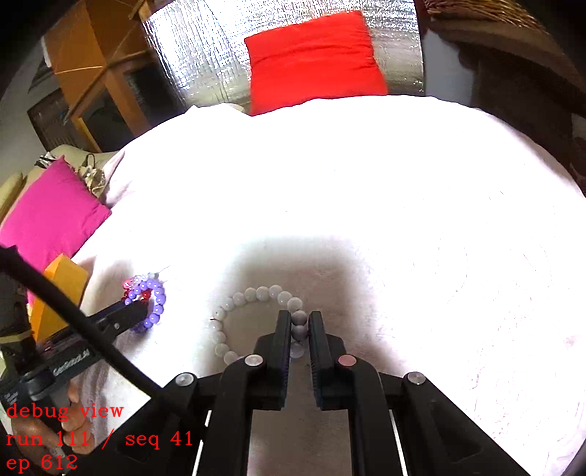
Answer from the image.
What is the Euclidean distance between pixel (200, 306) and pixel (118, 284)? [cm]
Roughly 16.3 centimeters.

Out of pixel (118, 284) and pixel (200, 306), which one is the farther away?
That's pixel (118, 284).

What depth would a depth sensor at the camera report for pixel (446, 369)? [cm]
It's 9.7 centimeters away.

